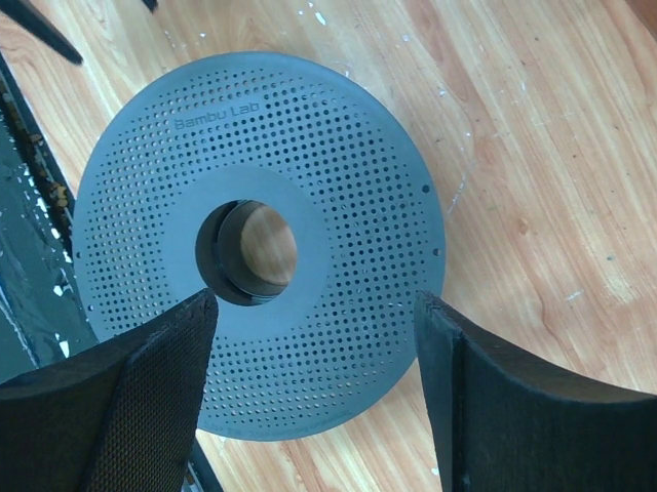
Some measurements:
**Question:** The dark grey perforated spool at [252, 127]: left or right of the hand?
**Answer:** Left.

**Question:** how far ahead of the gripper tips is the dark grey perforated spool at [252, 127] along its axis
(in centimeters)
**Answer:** About 10.3 cm.

